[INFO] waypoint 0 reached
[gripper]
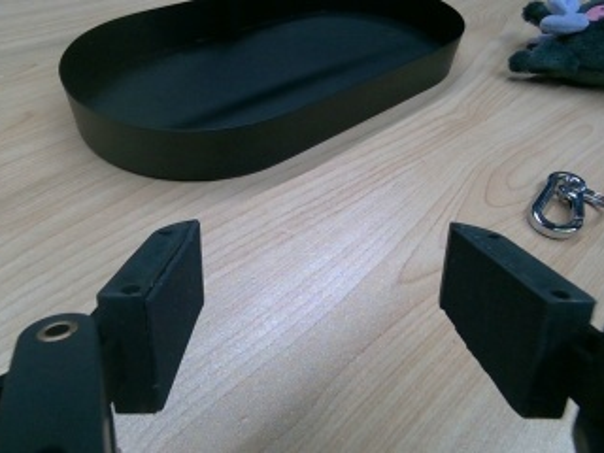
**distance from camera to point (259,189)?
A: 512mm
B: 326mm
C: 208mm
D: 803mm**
C

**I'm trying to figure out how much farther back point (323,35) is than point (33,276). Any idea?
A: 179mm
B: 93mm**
A

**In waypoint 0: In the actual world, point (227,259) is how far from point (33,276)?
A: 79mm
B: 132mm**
A

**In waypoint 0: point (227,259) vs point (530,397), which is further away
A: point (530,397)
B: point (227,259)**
B

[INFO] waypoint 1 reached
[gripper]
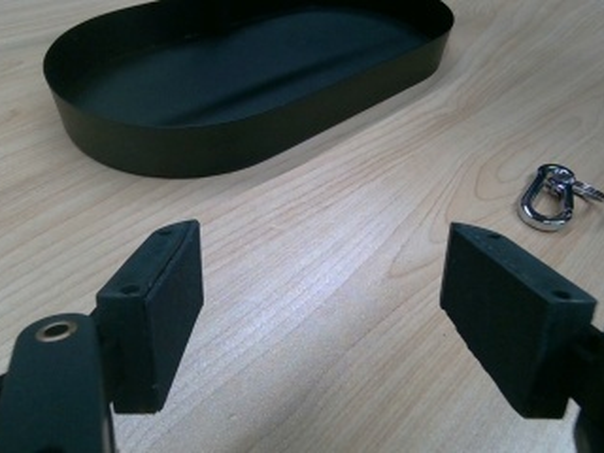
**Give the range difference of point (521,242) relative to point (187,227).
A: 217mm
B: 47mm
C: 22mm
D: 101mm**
D

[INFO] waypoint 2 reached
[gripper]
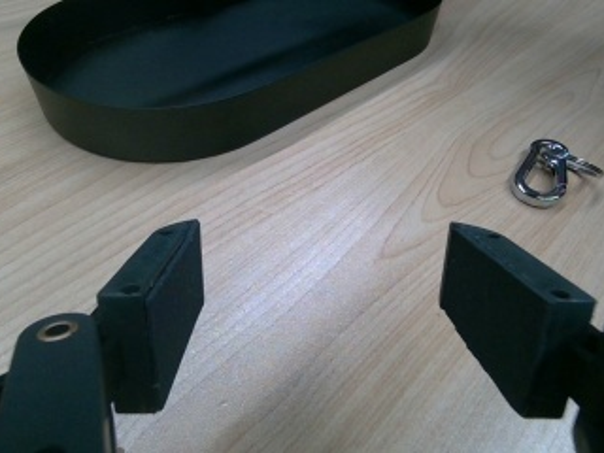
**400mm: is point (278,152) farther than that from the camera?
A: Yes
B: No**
B

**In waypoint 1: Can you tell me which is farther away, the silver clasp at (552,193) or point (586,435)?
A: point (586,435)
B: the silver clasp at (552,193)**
B

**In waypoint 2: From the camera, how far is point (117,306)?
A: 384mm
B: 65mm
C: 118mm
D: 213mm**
B

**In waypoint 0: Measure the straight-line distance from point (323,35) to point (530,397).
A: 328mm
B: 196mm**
A

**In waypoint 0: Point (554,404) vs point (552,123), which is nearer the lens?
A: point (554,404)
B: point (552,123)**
A

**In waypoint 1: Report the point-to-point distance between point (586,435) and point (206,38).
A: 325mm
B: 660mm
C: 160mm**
A

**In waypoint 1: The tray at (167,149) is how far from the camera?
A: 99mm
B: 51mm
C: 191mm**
C

